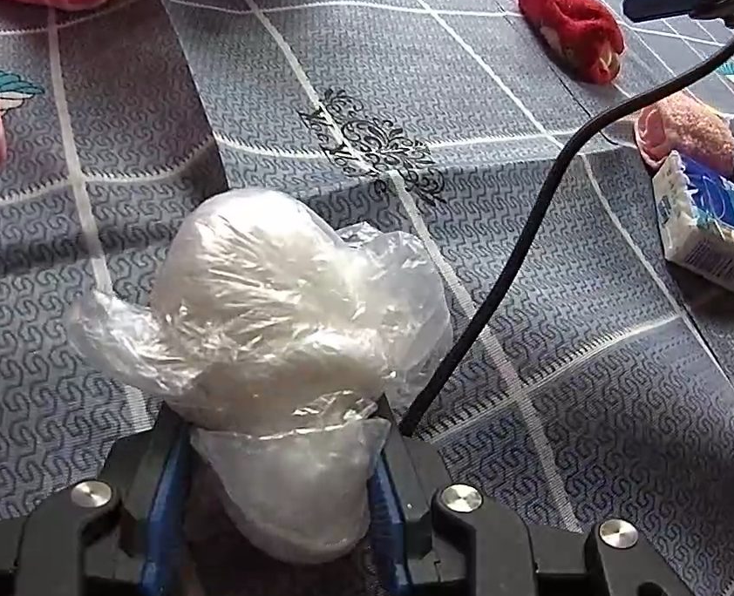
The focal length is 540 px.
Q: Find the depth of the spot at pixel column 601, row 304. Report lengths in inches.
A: 7.0 inches from the camera.
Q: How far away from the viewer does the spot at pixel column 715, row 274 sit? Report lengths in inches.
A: It's about 7.9 inches away.
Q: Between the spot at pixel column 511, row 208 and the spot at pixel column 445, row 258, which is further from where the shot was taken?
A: That would be the spot at pixel column 511, row 208.
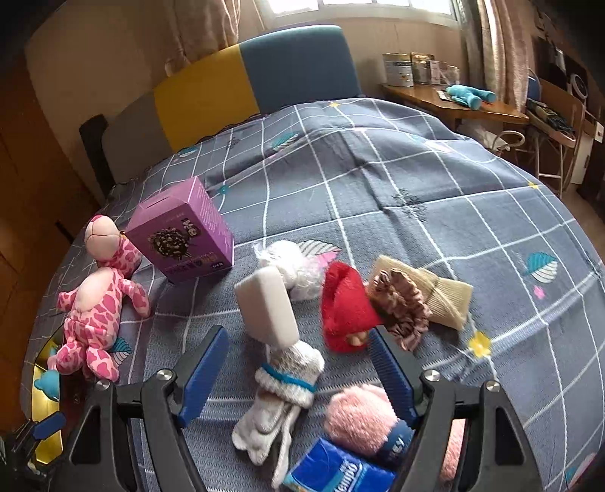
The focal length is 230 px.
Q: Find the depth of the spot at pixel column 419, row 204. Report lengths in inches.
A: 11.3 inches from the camera.
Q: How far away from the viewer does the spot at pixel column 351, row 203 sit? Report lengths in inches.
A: It's about 12.7 inches away.
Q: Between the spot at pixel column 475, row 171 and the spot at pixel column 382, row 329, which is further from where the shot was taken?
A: That would be the spot at pixel column 475, row 171.
